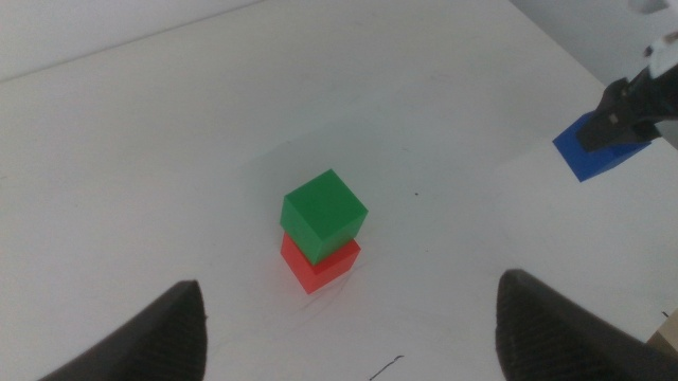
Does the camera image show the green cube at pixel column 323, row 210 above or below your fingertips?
above
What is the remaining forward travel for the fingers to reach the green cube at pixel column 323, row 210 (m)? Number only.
0.248
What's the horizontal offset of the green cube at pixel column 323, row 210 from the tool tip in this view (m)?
left by 0.016
